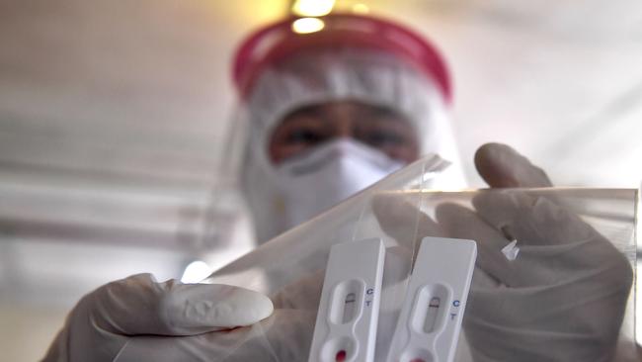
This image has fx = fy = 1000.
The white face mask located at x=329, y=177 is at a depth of 987 mm.
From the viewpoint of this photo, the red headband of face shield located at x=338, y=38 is 1063 mm away.
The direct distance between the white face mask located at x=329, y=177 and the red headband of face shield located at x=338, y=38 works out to 167 mm.
